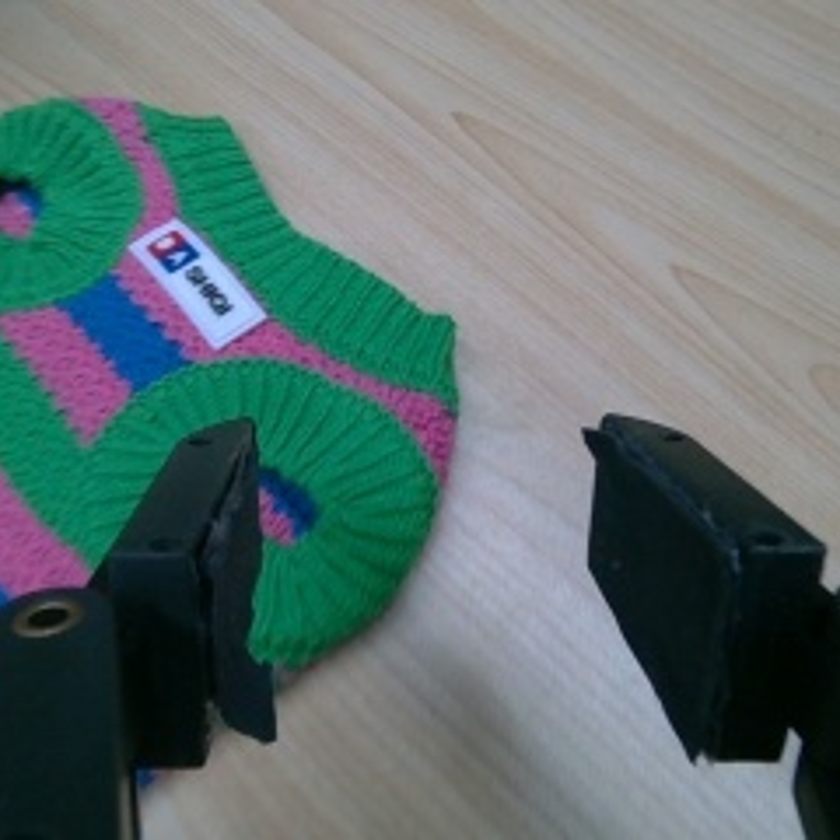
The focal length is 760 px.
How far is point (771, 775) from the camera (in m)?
0.132
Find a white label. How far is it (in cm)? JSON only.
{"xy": [197, 278], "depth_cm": 17.7}
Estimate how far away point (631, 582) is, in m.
0.091
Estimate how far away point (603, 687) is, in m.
0.140
